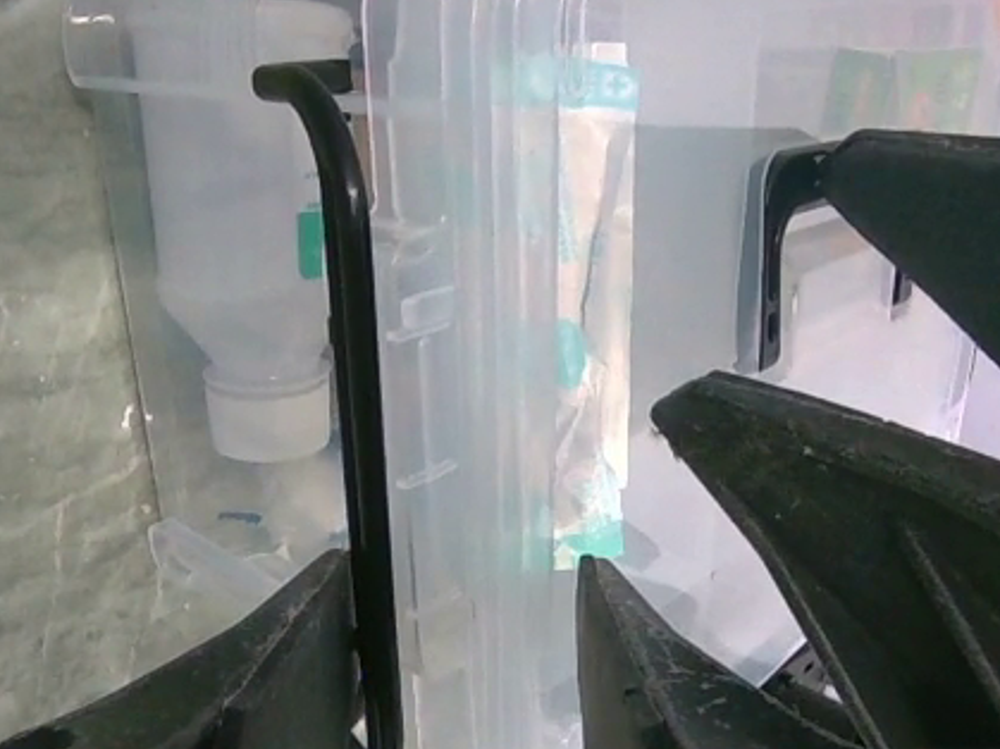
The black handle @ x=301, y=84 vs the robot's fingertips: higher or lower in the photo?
In the photo, the black handle @ x=301, y=84 appears higher than the robot's fingertips.
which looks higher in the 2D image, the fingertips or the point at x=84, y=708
In the 2D image, the fingertips appear higher than the point at x=84, y=708.
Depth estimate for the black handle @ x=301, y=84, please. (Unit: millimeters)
Roughly 116 millimetres from the viewpoint.
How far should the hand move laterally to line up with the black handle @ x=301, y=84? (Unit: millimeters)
27 millimetres left or so.
